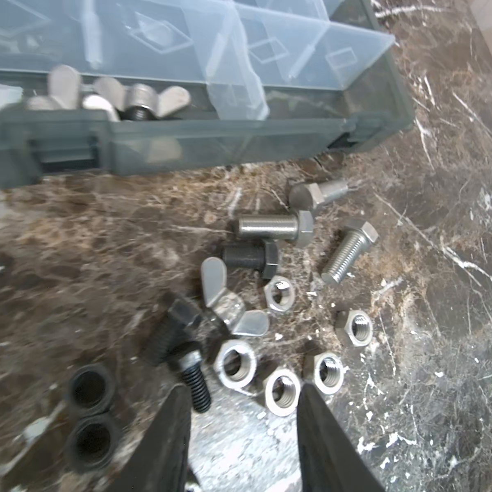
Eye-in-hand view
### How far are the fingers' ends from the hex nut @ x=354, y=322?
It measures 13 cm.

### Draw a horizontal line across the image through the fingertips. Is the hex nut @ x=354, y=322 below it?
No.

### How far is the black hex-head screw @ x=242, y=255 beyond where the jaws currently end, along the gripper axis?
About 8 cm, forward only.

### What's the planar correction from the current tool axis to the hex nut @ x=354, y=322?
Move the gripper 8 cm to the right and 5 cm down.

